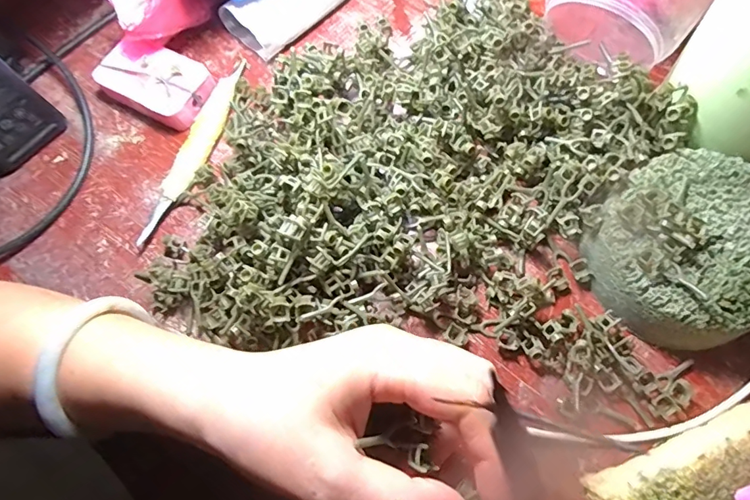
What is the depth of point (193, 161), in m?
0.31
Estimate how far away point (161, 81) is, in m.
0.32
